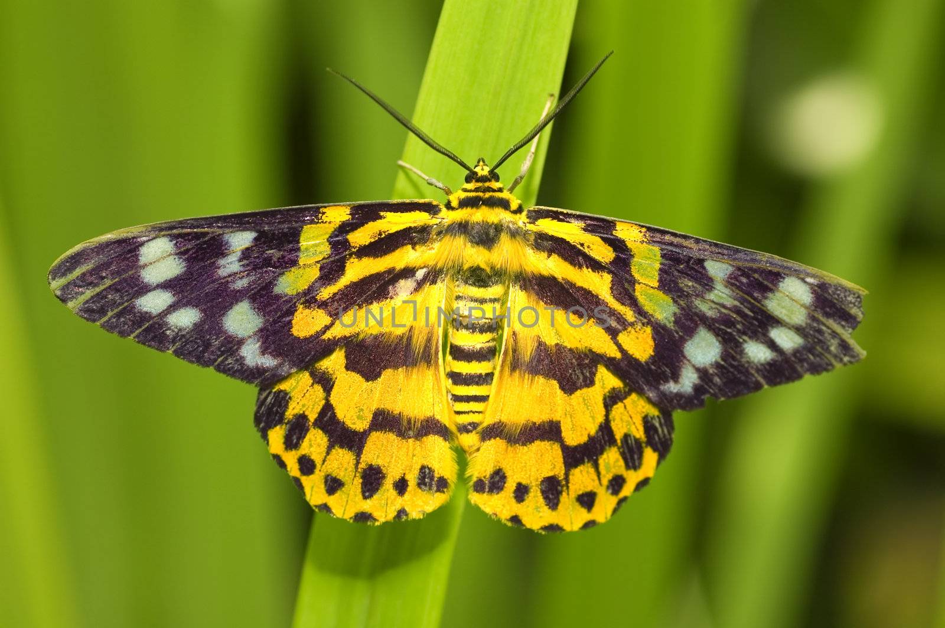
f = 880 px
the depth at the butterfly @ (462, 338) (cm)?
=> 8.7 centimetres.
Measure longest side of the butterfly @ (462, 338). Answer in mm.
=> 76 millimetres.
